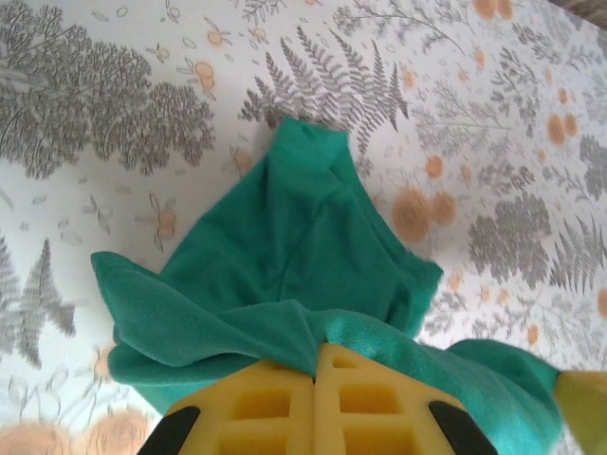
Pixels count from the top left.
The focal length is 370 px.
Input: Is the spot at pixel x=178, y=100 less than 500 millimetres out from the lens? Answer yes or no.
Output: yes
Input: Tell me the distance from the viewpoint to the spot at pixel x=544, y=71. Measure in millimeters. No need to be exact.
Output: 450 millimetres
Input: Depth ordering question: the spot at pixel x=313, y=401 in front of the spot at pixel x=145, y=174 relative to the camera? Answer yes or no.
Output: yes
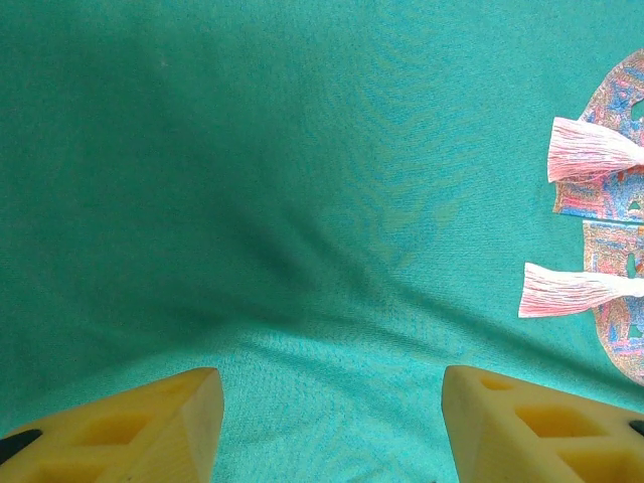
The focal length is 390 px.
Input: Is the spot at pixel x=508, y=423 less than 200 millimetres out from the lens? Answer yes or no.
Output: yes
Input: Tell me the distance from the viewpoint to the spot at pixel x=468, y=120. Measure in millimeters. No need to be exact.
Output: 139 millimetres
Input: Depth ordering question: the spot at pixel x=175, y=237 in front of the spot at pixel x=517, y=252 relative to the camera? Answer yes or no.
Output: yes
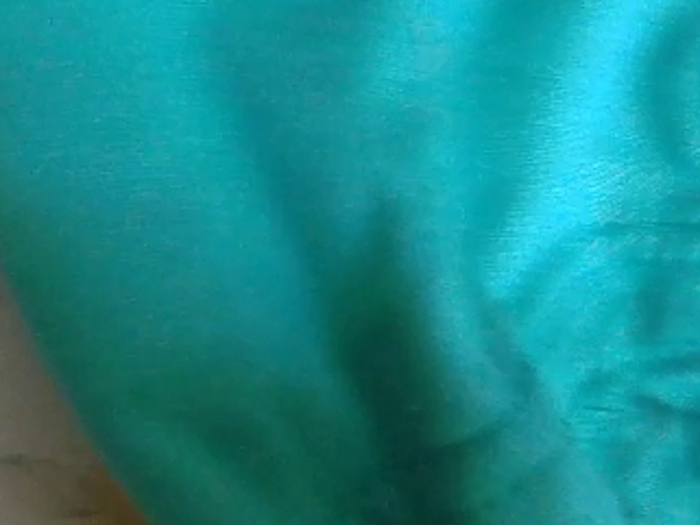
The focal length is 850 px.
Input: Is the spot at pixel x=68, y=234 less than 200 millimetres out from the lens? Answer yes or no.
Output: yes
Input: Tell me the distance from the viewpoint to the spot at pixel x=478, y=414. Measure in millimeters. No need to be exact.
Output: 98 millimetres
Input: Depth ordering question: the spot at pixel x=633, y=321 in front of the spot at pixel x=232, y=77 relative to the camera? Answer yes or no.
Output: no
